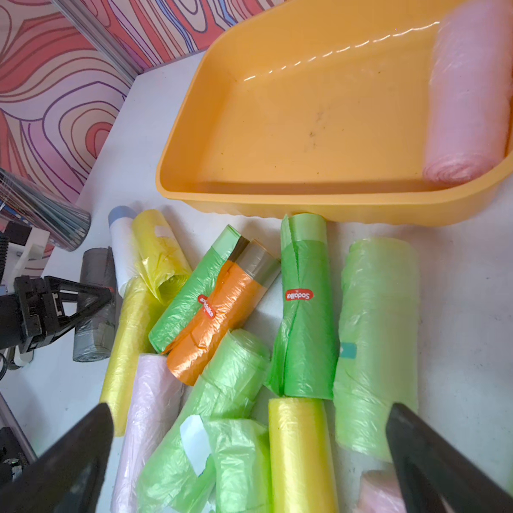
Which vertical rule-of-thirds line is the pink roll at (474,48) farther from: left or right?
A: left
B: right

A

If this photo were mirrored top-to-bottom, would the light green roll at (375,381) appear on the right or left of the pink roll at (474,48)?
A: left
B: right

A

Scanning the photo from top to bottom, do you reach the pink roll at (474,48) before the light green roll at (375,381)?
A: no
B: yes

B

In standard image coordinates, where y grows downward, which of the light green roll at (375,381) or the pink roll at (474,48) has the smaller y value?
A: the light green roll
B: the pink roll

B

